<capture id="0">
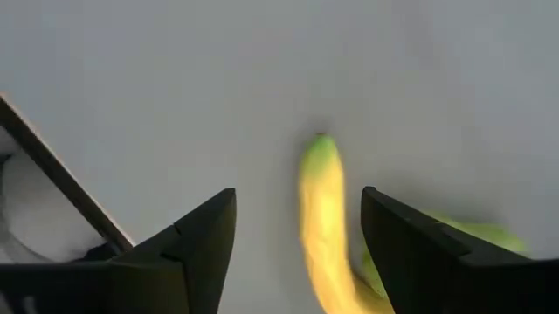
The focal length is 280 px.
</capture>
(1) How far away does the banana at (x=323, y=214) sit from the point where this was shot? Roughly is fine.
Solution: 223 mm
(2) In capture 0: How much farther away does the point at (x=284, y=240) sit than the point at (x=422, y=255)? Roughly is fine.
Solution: 201 mm
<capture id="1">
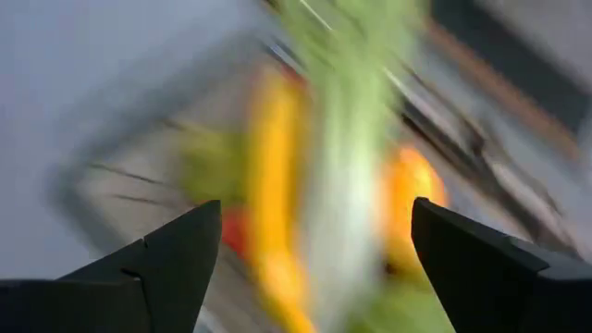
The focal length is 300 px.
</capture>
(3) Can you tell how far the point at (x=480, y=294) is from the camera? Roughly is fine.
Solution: 73 mm
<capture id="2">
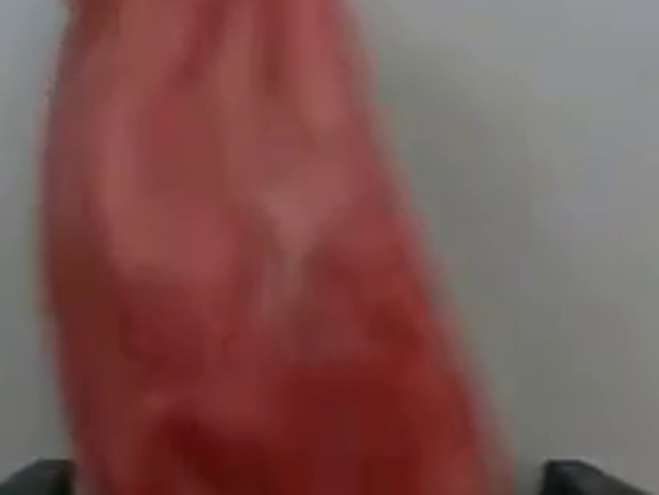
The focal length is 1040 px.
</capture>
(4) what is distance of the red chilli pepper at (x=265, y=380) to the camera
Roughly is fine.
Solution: 73 mm
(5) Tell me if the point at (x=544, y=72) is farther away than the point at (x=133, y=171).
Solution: yep
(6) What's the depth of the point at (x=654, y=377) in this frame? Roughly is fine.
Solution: 95 mm
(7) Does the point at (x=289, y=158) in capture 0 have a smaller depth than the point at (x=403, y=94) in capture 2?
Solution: nope
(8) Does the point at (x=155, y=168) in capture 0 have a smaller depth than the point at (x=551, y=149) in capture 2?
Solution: nope
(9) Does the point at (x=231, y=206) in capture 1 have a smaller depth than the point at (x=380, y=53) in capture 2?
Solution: nope
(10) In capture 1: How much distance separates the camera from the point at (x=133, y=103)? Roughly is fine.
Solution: 312 mm
